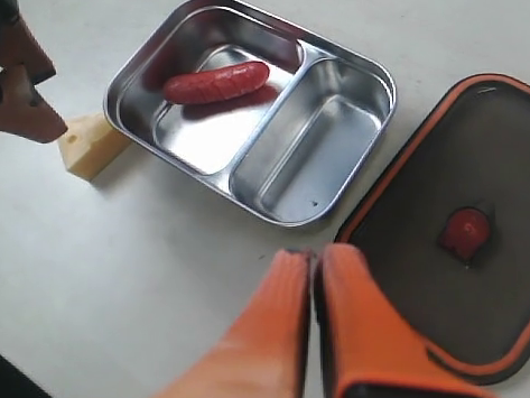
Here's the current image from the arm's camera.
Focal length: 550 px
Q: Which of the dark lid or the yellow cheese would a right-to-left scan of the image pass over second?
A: The yellow cheese
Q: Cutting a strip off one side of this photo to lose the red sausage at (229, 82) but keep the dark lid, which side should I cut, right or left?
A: Left
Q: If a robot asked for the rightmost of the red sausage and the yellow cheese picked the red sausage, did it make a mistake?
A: No
